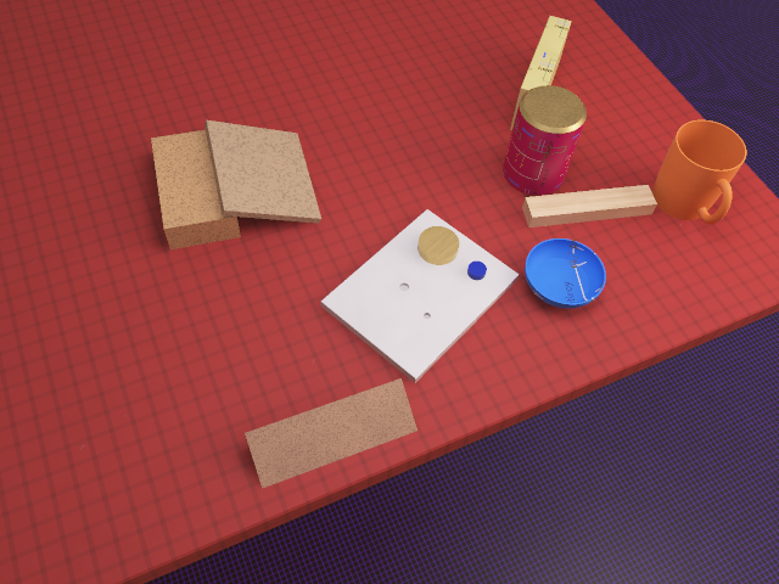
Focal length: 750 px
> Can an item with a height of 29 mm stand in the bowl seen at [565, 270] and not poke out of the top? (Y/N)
N
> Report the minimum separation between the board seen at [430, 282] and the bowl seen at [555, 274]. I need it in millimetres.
7
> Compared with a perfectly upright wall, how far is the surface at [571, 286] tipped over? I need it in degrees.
90
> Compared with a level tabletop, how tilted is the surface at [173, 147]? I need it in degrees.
0
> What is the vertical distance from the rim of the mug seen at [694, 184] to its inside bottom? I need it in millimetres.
85
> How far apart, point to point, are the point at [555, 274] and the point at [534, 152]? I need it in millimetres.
137
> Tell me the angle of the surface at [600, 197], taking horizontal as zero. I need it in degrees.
0
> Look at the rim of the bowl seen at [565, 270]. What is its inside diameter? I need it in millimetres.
83
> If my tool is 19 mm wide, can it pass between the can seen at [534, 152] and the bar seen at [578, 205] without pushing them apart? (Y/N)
N
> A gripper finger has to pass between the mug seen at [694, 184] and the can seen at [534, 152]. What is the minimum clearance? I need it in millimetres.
103
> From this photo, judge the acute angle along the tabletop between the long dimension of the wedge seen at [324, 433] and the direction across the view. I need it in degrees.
22
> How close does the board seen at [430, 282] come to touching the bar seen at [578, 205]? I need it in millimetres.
67
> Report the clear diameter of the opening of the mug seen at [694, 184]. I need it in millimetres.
74
